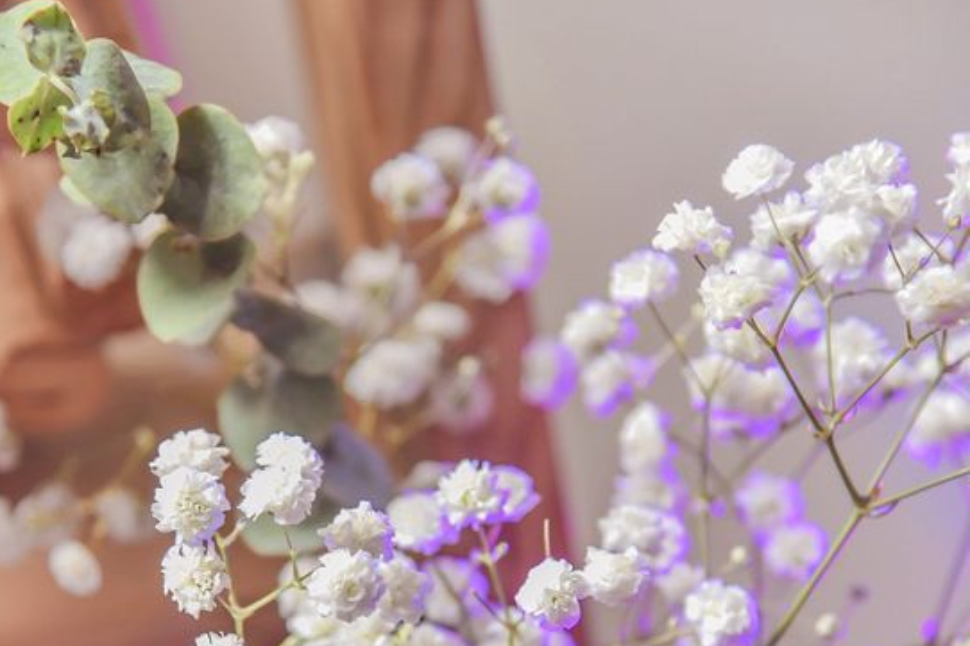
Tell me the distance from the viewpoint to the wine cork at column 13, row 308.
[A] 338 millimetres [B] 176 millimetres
A
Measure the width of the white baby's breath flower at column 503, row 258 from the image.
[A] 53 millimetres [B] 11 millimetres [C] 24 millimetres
B
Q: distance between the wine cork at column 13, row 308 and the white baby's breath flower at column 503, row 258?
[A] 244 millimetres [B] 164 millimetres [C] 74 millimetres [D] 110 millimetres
C
